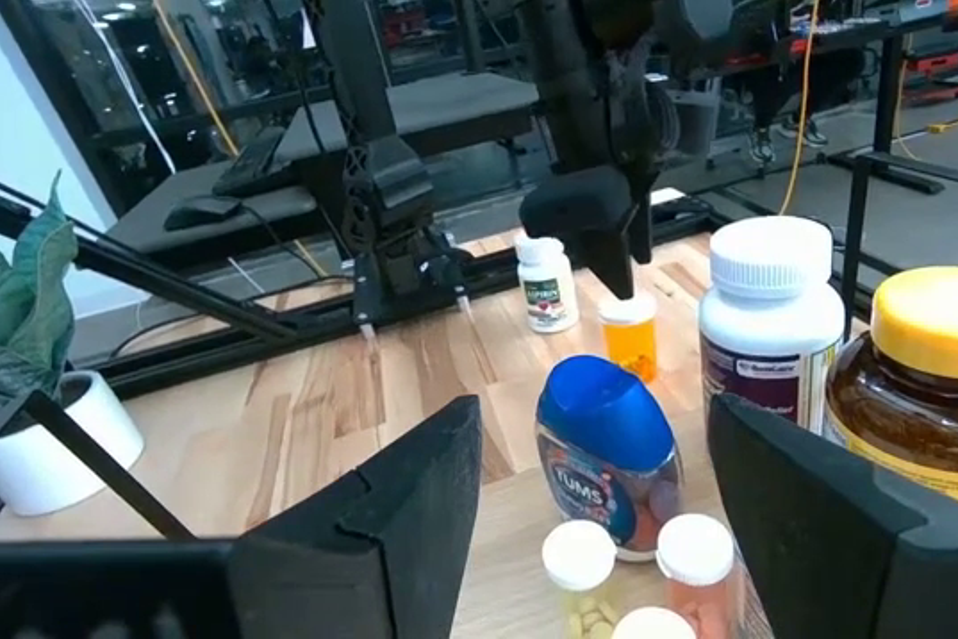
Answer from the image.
Do you know how wide the white cap at (x=771, y=252) is?
A) 2.6 cm B) 1.4 cm C) 4.8 cm D) 8.9 cm
C)
Depth to the white cap at (x=771, y=252), please.
A) 39.0 cm B) 23.9 cm C) 63.8 cm
B)
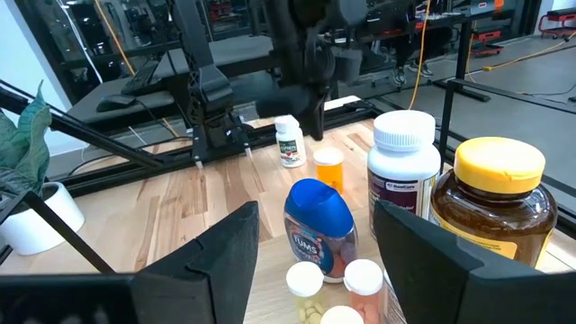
Depth to the white bottle at (x=289, y=131), please.
A) 29.7 cm B) 17.3 cm C) 51.0 cm
C)
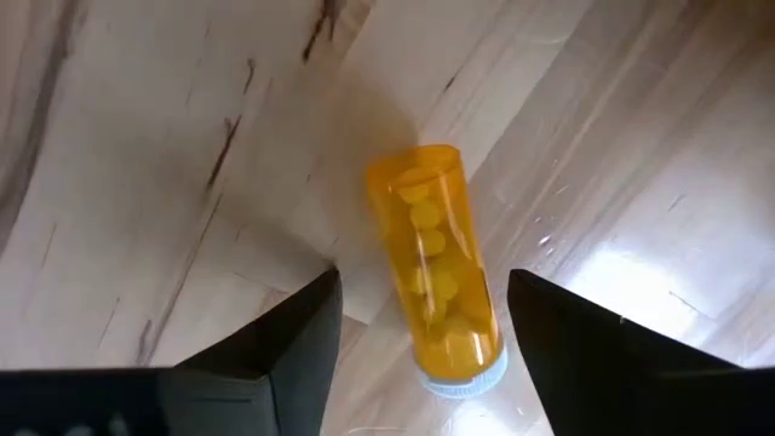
Depth to the translucent orange vial, please.
A) 8.6 cm B) 18.7 cm
A)
